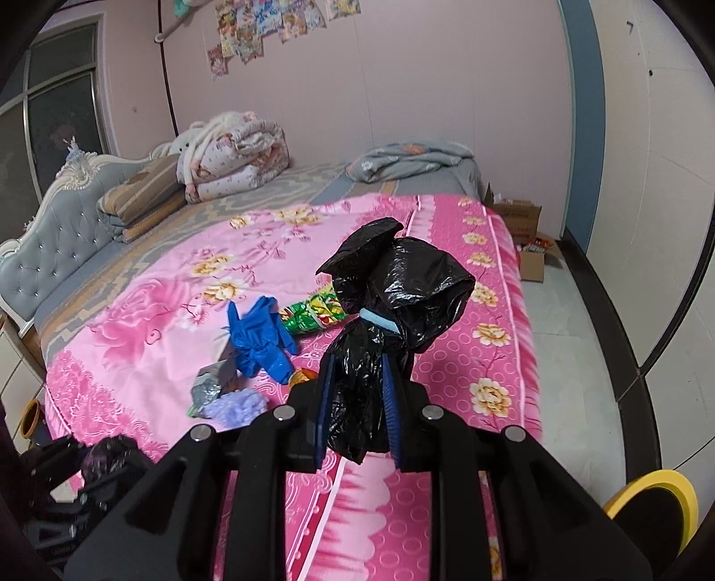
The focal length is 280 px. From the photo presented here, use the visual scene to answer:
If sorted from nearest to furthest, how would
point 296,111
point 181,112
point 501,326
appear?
point 501,326, point 296,111, point 181,112

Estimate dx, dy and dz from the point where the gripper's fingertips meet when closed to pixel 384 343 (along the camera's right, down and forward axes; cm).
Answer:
(1.0, -1.3, -0.9)

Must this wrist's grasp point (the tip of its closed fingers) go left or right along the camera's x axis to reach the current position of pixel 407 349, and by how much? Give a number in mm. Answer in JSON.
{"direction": "right", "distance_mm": 20}

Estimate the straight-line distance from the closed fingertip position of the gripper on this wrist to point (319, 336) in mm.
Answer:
237

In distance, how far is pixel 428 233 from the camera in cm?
53.8

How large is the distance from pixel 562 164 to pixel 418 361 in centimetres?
161.6

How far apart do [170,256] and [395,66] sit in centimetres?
146.5

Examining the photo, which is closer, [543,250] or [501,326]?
[501,326]

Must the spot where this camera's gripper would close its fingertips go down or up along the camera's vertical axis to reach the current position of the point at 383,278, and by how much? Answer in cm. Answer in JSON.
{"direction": "up", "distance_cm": 4.2}

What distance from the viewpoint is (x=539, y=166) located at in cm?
121.7

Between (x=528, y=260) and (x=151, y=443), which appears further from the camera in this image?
(x=528, y=260)

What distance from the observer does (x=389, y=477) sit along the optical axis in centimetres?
19.6

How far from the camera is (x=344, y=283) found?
0.136m

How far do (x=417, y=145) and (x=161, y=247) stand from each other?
1.241 metres

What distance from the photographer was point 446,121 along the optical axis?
1277mm

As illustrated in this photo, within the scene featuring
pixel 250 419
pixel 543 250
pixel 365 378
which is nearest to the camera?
pixel 365 378

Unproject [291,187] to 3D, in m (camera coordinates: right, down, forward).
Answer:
(-0.346, -0.524, 1.295)

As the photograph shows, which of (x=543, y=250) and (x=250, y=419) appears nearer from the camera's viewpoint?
(x=250, y=419)

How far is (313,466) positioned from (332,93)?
71.30 inches

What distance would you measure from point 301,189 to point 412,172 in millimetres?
515

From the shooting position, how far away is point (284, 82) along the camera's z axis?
1.371 m

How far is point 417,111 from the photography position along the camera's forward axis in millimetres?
1294

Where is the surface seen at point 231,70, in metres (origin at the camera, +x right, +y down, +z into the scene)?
(-0.933, -1.605, 1.355)

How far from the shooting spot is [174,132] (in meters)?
1.783

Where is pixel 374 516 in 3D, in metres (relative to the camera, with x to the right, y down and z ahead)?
(0.012, 0.183, 0.166)

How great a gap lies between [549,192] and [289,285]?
160.8 cm

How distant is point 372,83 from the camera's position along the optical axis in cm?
125.9
